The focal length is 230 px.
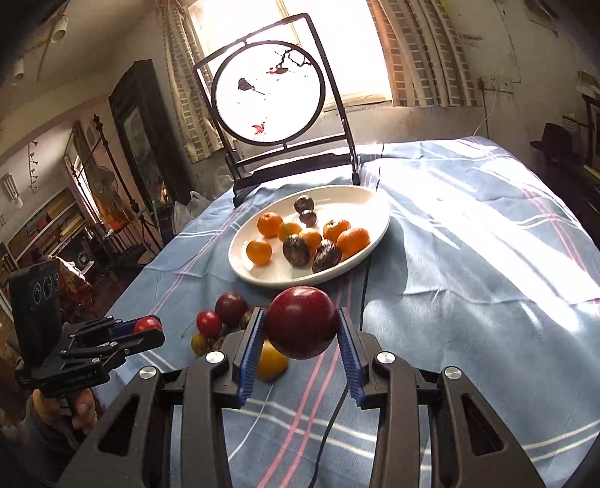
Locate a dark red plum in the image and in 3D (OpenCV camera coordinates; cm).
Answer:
[302, 323], at (0.0, 3.2, 10.7)

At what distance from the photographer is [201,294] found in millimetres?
345

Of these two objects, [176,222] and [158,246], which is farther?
[158,246]

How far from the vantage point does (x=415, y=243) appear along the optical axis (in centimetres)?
26.8

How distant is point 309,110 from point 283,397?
58.1 cm

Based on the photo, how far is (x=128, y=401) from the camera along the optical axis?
0.047 meters

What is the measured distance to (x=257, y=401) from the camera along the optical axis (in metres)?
0.181

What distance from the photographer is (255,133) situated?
0.549 m

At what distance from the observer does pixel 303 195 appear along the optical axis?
43.1 cm

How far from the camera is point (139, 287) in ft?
1.406

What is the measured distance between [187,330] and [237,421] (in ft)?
0.545

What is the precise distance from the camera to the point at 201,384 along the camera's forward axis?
0.203 feet

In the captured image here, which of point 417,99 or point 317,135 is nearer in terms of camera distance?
point 417,99

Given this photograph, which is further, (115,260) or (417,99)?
(115,260)

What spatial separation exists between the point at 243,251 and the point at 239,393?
0.320 metres

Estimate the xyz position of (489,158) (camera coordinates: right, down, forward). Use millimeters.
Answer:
(475, -245, 399)

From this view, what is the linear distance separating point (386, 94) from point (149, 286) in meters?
1.270

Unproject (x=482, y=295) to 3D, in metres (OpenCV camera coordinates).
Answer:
(0.191, 0.042, 0.187)
